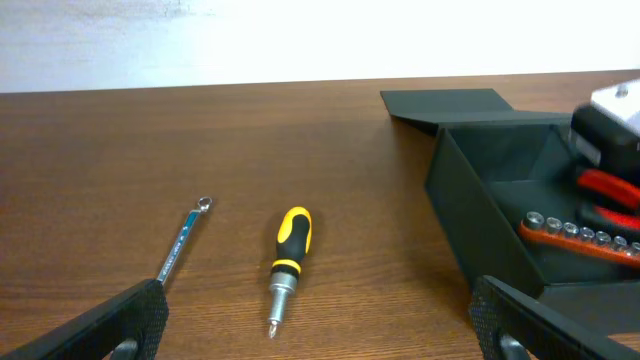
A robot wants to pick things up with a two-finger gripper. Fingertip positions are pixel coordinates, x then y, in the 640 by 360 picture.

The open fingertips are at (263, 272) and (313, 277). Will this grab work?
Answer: Yes

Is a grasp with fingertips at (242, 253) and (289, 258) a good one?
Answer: No

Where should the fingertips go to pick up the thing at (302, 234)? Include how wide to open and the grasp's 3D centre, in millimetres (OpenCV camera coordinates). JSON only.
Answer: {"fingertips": [[263, 268], [316, 272]], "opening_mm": 46, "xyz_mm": [-27, 78, 283]}

